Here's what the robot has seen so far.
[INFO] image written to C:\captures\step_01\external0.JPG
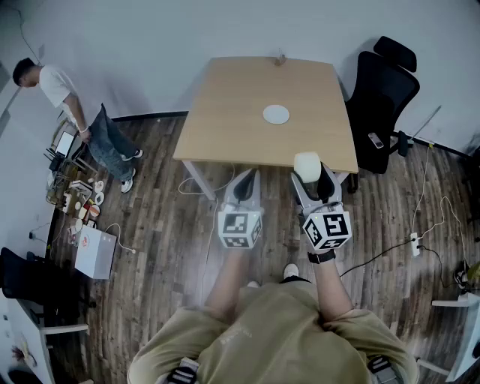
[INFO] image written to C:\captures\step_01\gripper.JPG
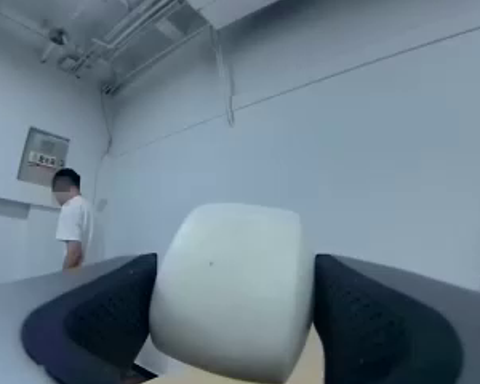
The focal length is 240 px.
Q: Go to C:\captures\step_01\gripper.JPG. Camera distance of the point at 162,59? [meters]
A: 2.20m
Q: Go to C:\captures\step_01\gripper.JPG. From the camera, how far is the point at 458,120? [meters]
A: 0.88m
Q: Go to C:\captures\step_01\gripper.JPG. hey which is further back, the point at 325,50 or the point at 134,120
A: the point at 134,120
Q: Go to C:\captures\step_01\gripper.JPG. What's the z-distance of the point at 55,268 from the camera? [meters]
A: 1.92m
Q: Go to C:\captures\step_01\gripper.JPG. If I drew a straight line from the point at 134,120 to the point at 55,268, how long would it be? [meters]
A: 1.61m
